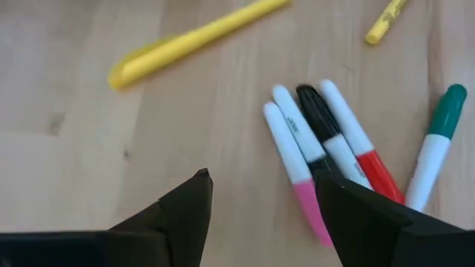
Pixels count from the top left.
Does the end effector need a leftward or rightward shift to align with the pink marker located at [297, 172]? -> right
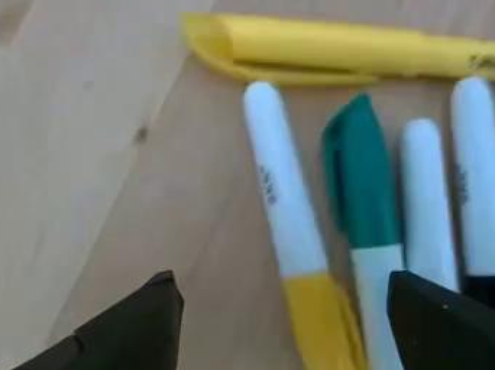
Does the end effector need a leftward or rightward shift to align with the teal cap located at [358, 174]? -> right
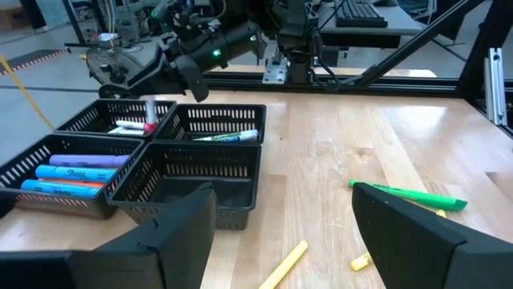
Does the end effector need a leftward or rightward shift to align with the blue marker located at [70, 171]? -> left
